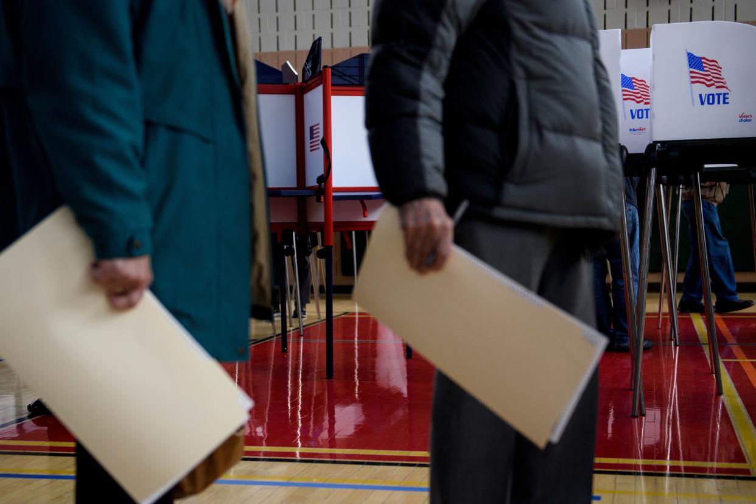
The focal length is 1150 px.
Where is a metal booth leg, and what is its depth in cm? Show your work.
Location: (644, 288)
Edges: (635, 415), (653, 168)
Size in the image = sqrt((653 - 635)**2 + (415 - 168)**2) = 248 px
True size ~ 86.2 cm
Depth = focal length * true size / size in the image = 1150 * 86.2 / 248 = 399.7 cm
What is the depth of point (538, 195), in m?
2.496
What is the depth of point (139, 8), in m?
2.289
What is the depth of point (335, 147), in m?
5.003
